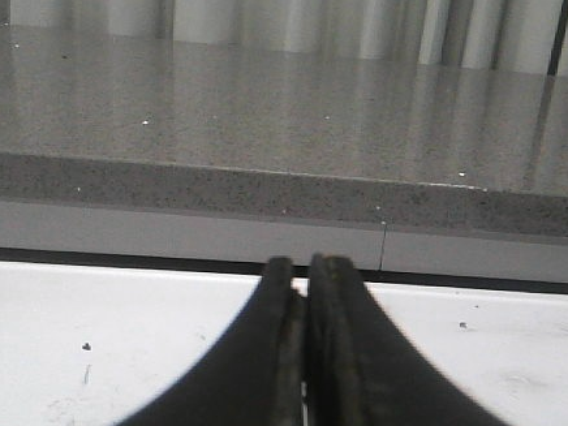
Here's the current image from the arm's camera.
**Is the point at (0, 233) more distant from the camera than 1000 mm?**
No

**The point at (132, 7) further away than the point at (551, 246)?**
Yes

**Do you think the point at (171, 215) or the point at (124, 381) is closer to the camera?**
The point at (124, 381)

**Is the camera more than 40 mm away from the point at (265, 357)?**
Yes

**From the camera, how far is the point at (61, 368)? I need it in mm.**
429 mm

